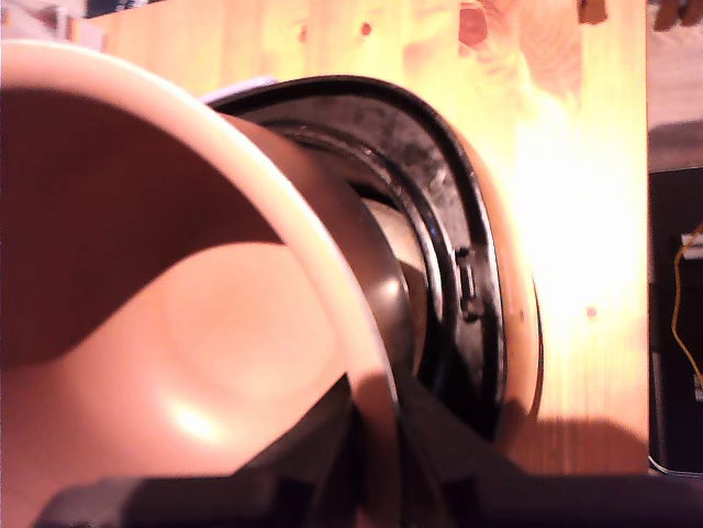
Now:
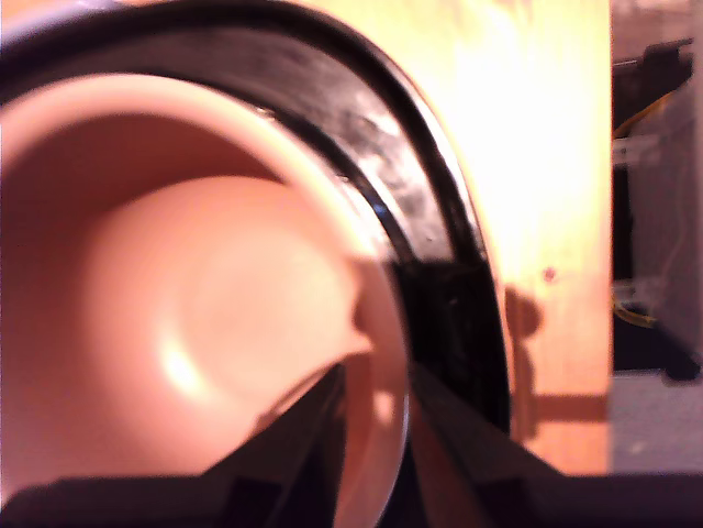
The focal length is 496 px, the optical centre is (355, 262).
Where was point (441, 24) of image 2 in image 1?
[506, 110]
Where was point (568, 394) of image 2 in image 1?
[607, 423]
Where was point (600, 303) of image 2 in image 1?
[639, 343]
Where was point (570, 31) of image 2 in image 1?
[612, 115]
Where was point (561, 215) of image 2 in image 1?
[603, 261]
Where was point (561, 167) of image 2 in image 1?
[604, 222]
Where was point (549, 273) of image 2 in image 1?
[591, 312]
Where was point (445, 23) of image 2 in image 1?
[509, 109]
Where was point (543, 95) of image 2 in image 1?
[588, 164]
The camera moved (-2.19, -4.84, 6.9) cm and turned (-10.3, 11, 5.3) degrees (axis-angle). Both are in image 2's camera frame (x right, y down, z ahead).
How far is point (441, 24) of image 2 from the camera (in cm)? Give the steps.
Match in image 1: (506, 110)
Lens distortion: small
Corrected for the turn = (506, 110) rotated by (10.3, -11, -5.3) degrees = (395, 4)
Parallax in x = 395 − 441 = -46 px
Pixels from centre = 395 − 355 = 40 px
Depth = (focal length × move right − pixels from centre × move ahead) / parallax = (496 × (-2.19) − 40 × 6.9) / (-46) = (-1086.24 − 276) / (-46) = -1362.24 / (-46) = 29.6 cm
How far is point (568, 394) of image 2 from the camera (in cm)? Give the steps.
Match in image 1: (607, 423)
Lens distortion: small
Corrected for the turn = (607, 423) rotated by (10.3, -11, -5.3) degrees = (498, 304)
Parallax in y = 304 − 394 = -90 px
Pixels from centre = 304 − 262 = 42 px
Depth = (focal length × move down − pixels from centre × move ahead) / parallax = (496 × (-4.84) − 42 × 6.9) / (-90) = (-2400.64 − 289.8) / (-90) = -2690.44 / (-90) = 29.9 cm
